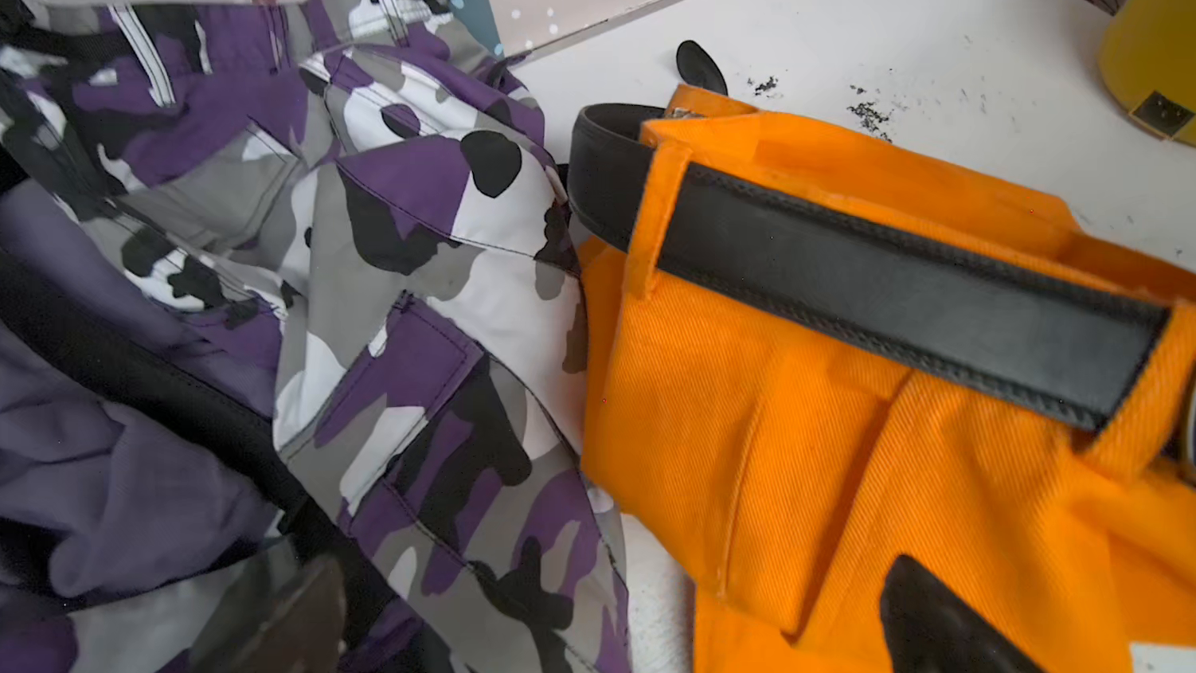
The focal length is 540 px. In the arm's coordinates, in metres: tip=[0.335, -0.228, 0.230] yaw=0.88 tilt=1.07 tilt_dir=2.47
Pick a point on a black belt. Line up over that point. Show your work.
Black belt: pixel (1045, 343)
Where the gripper would land: (620, 629)
Offset right in the picture ≈ 0.113 m
Offset up in the picture ≈ 0.053 m
Picture right, in the arm's axes = (cos(yaw), sin(yaw)) = (cos(0.88), sin(0.88)) = (0.637, 0.771)
Picture up, in the arm's axes = (-sin(yaw), cos(yaw)) = (-0.771, 0.637)
Move = offset right × picture right + offset up × picture up = 0.113 × (0.637, 0.771) + 0.053 × (-0.771, 0.637) = (0.031, 0.121) m
New position = tip + move = (0.335, -0.228) + (0.031, 0.121) = (0.366, -0.107) m
Distance to move = √(0.031² + 0.121²) = 0.125 m
Already lined up (within 0.02 m)? 0.125 ≥ 0.02, so no
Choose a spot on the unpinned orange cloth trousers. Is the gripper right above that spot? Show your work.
Unpinned orange cloth trousers: pixel (796, 459)
Where the gripper would land: (620, 629)
Offset right in the picture ≈ 0.061 m
Offset up in the picture ≈ 0.043 m
Picture right, in the arm's axes = (cos(yaw), sin(yaw)) = (cos(0.88), sin(0.88)) = (0.637, 0.771)
Picture up, in the arm's axes = (-sin(yaw), cos(yaw)) = (-0.771, 0.637)
Move = offset right × picture right + offset up × picture up = 0.061 × (0.637, 0.771) + 0.043 × (-0.771, 0.637) = (0.006, 0.074) m
New position = tip + move = (0.335, -0.228) + (0.006, 0.074) = (0.341, -0.154) m
Distance to move = √(0.006² + 0.074²) = 0.074 m
Lined up (within 0.02 m)? 0.074 ≥ 0.02, so no
